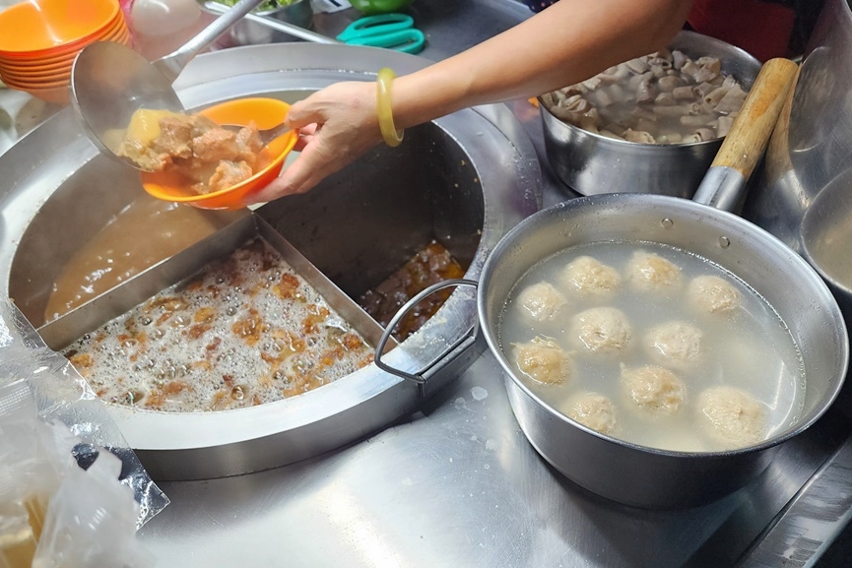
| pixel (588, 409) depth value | 56.6 centimetres |
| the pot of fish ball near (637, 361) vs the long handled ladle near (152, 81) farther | The long handled ladle |
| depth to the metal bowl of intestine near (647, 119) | 78.7 centimetres |
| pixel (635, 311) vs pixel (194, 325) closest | Pixel (635, 311) |
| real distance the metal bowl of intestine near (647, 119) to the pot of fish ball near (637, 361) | 26.3 centimetres |
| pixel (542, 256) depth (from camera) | 65.3 centimetres |
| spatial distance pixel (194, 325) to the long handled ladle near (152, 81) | 25.9 centimetres |
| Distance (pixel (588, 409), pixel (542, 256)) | 12.8 centimetres |
